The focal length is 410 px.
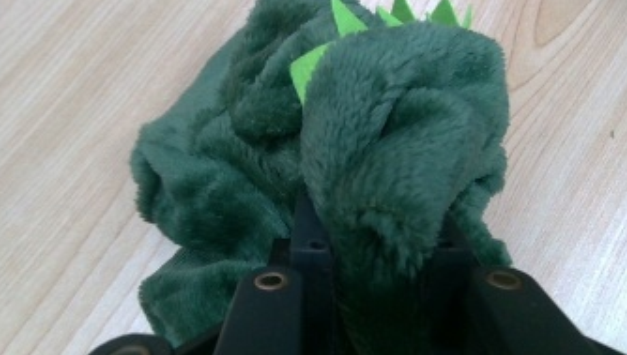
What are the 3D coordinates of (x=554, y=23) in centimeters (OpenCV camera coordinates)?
(11.9, -7.6, 20.0)

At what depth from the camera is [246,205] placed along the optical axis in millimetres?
117

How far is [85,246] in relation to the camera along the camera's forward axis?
184 millimetres

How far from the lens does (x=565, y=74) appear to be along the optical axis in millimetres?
196

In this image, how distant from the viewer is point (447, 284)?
7.7 cm

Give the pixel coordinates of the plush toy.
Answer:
[393, 156]

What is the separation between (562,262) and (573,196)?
0.102 feet

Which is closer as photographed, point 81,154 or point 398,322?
point 398,322

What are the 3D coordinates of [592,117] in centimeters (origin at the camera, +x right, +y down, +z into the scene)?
(13.3, -2.9, 19.2)

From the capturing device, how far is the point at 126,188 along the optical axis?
0.618 feet

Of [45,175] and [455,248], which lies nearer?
[455,248]

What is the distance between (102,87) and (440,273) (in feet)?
0.602

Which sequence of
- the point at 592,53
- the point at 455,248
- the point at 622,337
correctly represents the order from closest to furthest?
the point at 455,248 → the point at 622,337 → the point at 592,53

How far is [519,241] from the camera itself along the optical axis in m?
0.182

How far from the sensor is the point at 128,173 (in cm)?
18.9

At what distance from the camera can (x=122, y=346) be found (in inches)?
2.40

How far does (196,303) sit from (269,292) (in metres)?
0.050

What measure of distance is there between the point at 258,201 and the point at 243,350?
0.064m
